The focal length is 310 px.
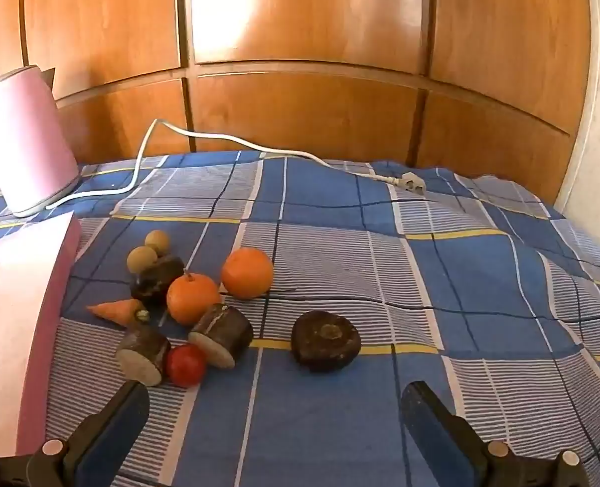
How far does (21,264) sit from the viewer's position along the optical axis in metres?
0.25

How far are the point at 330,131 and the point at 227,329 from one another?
415 millimetres

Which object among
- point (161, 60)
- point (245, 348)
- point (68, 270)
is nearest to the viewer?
point (245, 348)

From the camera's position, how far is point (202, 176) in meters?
0.42

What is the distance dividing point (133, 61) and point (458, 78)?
1.803 feet

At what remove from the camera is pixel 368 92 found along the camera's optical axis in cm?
45.4

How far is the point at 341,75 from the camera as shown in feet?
1.45

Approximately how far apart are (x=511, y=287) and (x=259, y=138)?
435 mm

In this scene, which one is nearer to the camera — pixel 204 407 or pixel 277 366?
pixel 204 407

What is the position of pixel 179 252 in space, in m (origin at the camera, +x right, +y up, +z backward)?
(-0.116, -0.007, -0.281)

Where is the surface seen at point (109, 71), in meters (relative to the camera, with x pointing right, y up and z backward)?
(-0.331, 0.334, -0.417)

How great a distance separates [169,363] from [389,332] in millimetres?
155

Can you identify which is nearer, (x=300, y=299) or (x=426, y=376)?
(x=426, y=376)

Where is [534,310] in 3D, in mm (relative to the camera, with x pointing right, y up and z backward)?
(246, -56, -245)

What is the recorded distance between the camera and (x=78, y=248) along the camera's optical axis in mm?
276

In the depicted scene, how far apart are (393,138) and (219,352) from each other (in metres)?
0.47

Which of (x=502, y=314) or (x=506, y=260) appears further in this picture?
(x=506, y=260)

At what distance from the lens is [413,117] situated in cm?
47.2

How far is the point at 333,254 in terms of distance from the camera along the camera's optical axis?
0.959 ft

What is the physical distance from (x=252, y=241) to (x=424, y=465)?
24.2cm

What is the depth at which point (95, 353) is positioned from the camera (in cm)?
17.5

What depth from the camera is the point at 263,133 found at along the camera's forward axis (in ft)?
1.64

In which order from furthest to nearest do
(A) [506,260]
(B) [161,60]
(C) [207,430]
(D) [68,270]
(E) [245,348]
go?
(B) [161,60] → (A) [506,260] → (D) [68,270] → (E) [245,348] → (C) [207,430]
